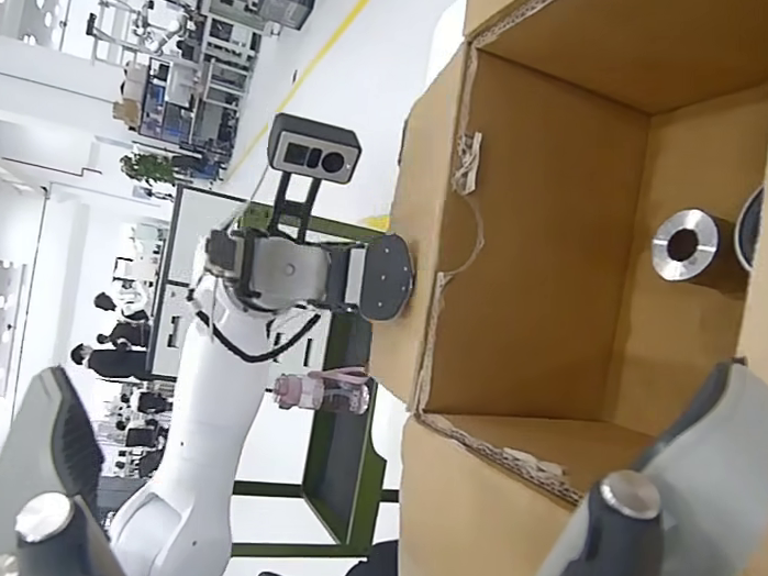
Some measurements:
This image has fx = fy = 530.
**Looking at the cylinder at (693,247), how wide is it, in cm? Number only.**
4.1

